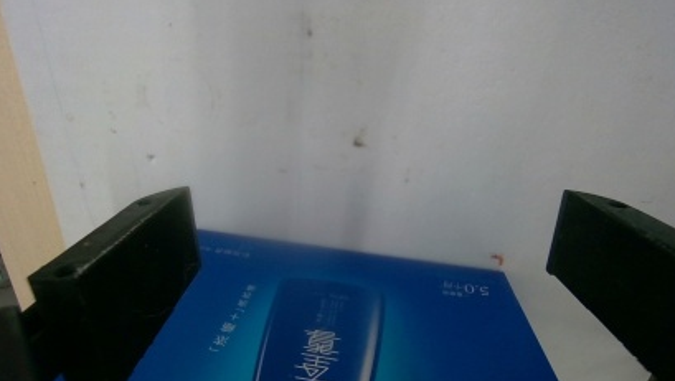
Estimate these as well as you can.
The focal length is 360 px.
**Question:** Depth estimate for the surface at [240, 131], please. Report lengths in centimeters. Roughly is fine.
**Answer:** 25cm

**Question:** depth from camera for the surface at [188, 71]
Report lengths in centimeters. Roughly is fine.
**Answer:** 24cm

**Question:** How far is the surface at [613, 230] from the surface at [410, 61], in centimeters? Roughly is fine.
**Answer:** 18cm

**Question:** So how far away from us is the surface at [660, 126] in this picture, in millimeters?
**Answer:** 218mm

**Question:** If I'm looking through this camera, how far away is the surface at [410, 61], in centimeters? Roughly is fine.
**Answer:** 22cm

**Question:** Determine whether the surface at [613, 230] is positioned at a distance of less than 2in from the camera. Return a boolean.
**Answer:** False

